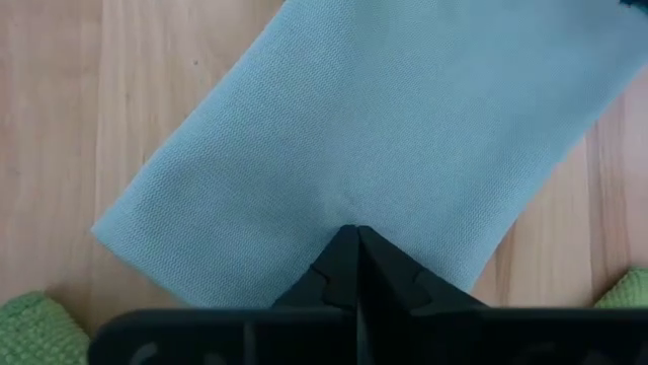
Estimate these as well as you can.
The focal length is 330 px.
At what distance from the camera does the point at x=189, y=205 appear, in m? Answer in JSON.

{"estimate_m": 0.097}

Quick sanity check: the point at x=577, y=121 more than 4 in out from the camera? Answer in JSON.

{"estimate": true}

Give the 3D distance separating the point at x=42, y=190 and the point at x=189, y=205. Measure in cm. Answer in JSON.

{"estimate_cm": 4.0}

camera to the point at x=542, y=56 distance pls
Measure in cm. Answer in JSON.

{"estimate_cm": 12.4}

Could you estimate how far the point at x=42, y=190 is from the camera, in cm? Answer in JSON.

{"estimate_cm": 9.1}

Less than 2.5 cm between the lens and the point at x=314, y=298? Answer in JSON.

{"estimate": false}

